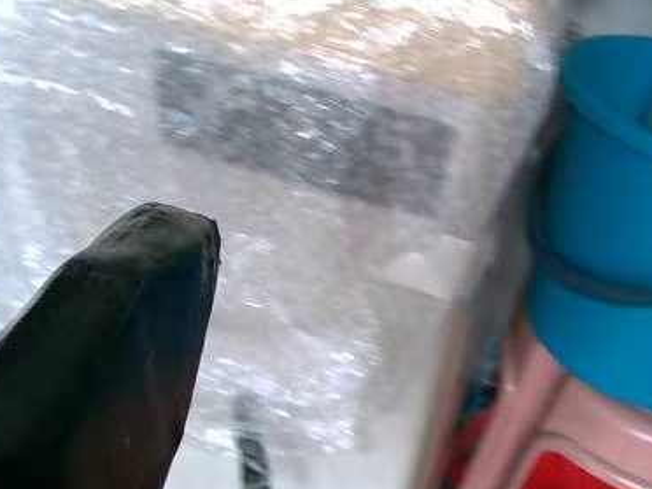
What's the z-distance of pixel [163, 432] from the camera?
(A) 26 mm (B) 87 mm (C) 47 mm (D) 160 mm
B
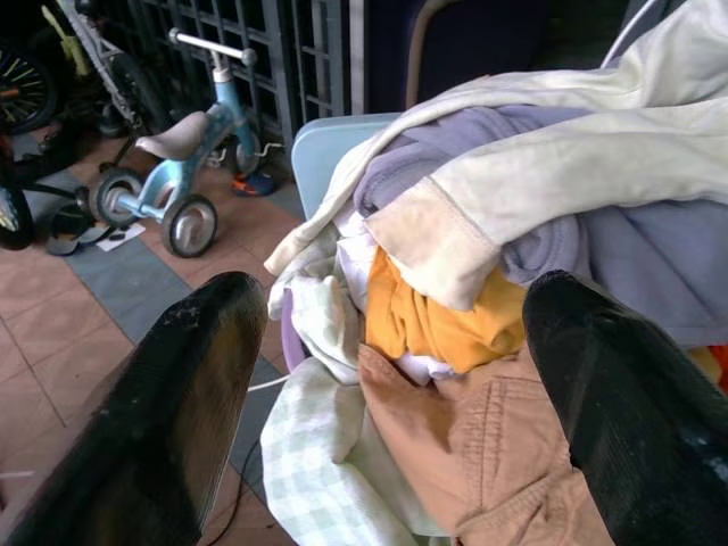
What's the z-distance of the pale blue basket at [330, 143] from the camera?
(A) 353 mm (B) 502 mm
B
